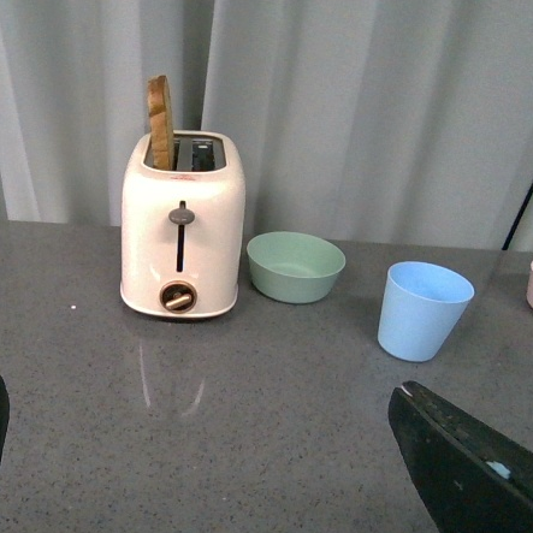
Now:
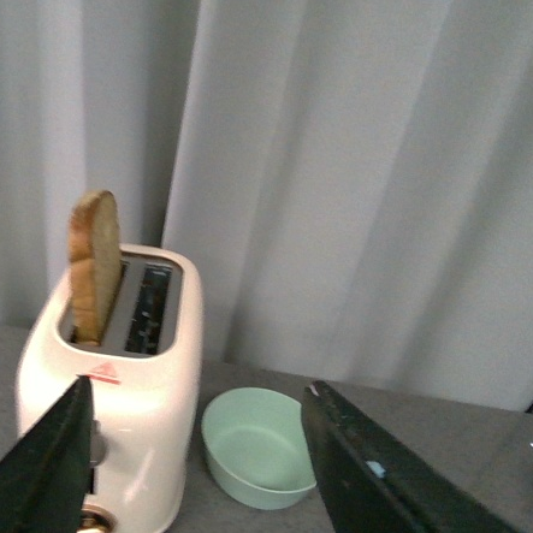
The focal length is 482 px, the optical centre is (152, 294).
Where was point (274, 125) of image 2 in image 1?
[280, 26]
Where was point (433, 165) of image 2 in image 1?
[402, 44]
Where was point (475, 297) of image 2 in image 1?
[446, 152]
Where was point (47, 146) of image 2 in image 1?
[109, 62]
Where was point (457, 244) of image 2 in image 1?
[427, 109]
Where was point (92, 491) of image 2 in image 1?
[179, 268]
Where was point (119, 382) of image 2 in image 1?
[196, 179]
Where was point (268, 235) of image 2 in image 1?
[281, 117]
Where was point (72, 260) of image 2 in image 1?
[151, 114]
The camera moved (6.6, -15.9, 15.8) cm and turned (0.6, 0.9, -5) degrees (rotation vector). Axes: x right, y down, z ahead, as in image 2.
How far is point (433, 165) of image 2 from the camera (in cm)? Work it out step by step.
In image 1: (402, 44)
Lens distortion: small
Without the rotation = (402, 44) rotated by (-0.6, -0.9, 5) degrees = (412, 74)
Shift in y = 74 - 165 = -91 px
Pixels from centre = 74 - 294 = -220 px
Depth = (focal length * move down - pixels from centre * move ahead) / shift = (482 * (-15.9) - (-220) * 15.8) / (-91) = (-7663.8 - (-3476)) / (-91) = -4187.8 / (-91) = 46.0 cm
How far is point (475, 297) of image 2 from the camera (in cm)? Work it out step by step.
In image 1: (446, 152)
Lens distortion: small
Without the rotation = (446, 152) rotated by (-0.6, -0.9, 5) degrees = (446, 184)
Shift in y = 184 - 297 = -113 px
Pixels from centre = 184 - 294 = -110 px
Depth = (focal length * move down - pixels from centre * move ahead) / shift = (482 * (-15.9) - (-110) * 15.8) / (-113) = (-7663.8 - (-1738)) / (-113) = -5925.8 / (-113) = 52.4 cm
